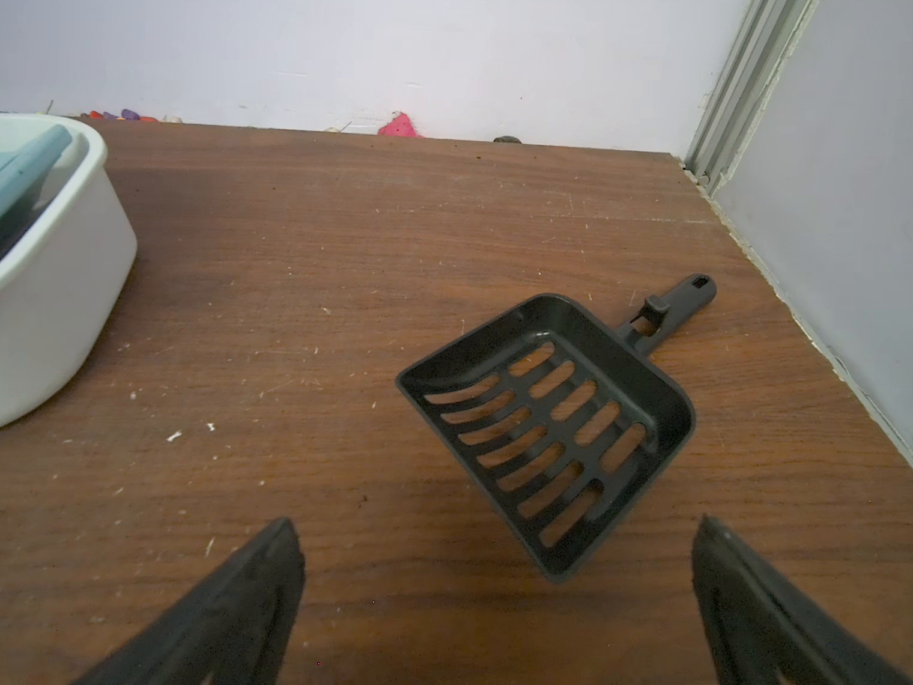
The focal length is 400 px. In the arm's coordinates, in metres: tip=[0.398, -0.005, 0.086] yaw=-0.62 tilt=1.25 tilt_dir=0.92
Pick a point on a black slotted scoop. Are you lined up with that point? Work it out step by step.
Black slotted scoop: at (558, 416)
Spot straight below the gripper: (474, 620)
Error right in the image ≈ 0.040 m
Error up in the image ≈ 0.081 m
Image right, in the arm's axes = (cos(yaw), sin(yaw)) = (cos(-0.62), sin(-0.62)) = (0.814, -0.581)
Image up, in the arm's axes = (-sin(yaw), cos(yaw)) = (0.581, 0.814)
Move = error right * image right + error up * image up = 0.040 * (0.814, -0.581) + 0.081 * (0.581, 0.814) = (0.080, 0.043) m
New position = tip + move = (0.398, -0.005) + (0.080, 0.043) = (0.478, 0.038) m
Length of the move = sqrt(0.080^2 + 0.043^2) = 0.091 m
Lined up (within 0.02 m)? 0.091 >= 0.02, so no
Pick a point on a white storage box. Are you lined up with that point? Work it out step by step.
White storage box: at (22, 318)
Spot straight below the gripper: (474, 620)
Error right in the image ≈ -0.183 m
Error up in the image ≈ 0.079 m
Image right, in the arm's axes = (cos(yaw), sin(yaw)) = (cos(-0.62), sin(-0.62)) = (0.814, -0.581)
Image up, in the arm's axes = (-sin(yaw), cos(yaw)) = (0.581, 0.814)
Move = error right * image right + error up * image up = -0.183 * (0.814, -0.581) + 0.079 * (0.581, 0.814) = (-0.103, 0.171) m
New position = tip + move = (0.398, -0.005) + (-0.103, 0.171) = (0.295, 0.166) m
Length of the move = sqrt((-0.103)^2 + 0.171^2) = 0.200 m
Lined up (within 0.02 m)? 0.200 >= 0.02, so no
